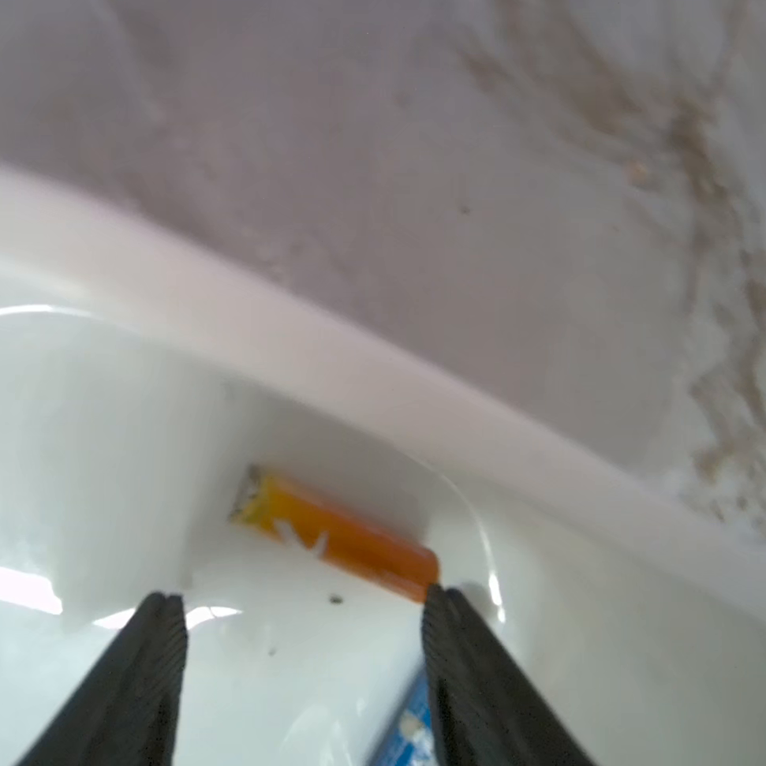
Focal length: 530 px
offset from gripper axis to the orange battery at pixel x=336, y=539 (millimeters): 5 right, then 5 up
gripper line to the blue battery at pixel x=400, y=738, vertical (wrist cam) (millimeters): 43 down
the blue battery at pixel x=400, y=738 sideways distance from gripper (millimeters): 20 right
